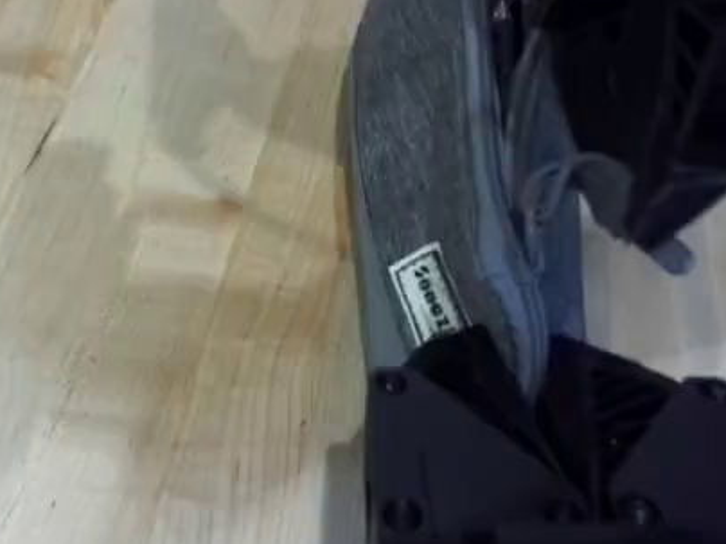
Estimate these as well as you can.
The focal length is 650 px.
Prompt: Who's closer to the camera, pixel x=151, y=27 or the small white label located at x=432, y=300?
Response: The small white label located at x=432, y=300

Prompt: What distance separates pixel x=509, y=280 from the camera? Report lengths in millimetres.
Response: 196 mm

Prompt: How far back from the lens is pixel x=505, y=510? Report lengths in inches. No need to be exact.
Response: 5 in

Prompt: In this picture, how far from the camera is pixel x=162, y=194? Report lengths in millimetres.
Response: 275 mm

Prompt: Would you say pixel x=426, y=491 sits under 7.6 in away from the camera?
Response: Yes

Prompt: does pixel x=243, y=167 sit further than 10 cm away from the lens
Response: Yes

